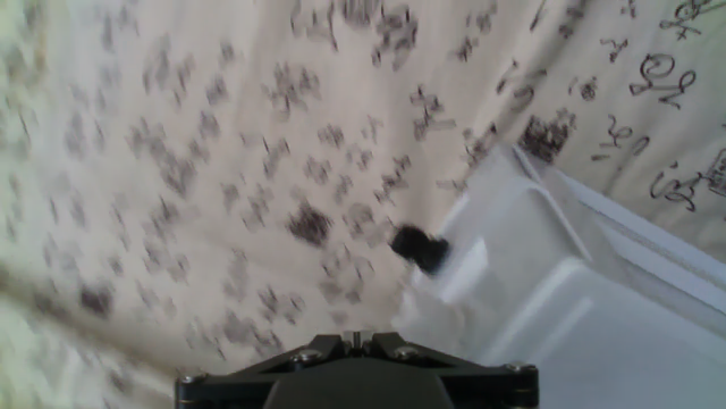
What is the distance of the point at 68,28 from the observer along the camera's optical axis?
1.302 ft

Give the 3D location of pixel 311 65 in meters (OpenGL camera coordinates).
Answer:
(-0.041, 0.102, -0.388)

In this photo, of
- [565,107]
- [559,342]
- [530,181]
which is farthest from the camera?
[565,107]

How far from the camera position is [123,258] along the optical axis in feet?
1.524

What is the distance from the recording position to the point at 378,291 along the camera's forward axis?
451 mm

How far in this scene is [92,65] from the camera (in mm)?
405

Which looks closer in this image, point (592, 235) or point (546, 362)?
point (546, 362)

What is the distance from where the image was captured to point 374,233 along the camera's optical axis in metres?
0.432

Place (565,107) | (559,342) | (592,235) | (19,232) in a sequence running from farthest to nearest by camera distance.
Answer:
(19,232)
(565,107)
(592,235)
(559,342)

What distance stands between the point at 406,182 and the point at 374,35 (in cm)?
11.5

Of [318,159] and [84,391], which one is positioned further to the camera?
[84,391]

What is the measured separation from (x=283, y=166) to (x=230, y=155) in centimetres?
4.4

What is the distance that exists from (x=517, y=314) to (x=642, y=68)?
238 millimetres

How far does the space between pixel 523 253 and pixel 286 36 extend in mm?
239

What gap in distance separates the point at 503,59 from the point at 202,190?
0.263 m

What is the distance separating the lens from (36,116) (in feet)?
1.395

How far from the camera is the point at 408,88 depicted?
1.267 ft

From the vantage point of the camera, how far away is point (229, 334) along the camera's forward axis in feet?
1.579

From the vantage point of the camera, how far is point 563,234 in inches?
9.66

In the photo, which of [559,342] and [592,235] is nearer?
[559,342]

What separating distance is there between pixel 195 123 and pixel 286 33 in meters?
0.105

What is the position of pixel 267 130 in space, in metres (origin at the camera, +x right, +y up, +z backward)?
(-0.079, 0.056, -0.410)

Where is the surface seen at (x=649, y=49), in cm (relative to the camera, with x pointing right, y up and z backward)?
(19.9, 10.5, -36.1)
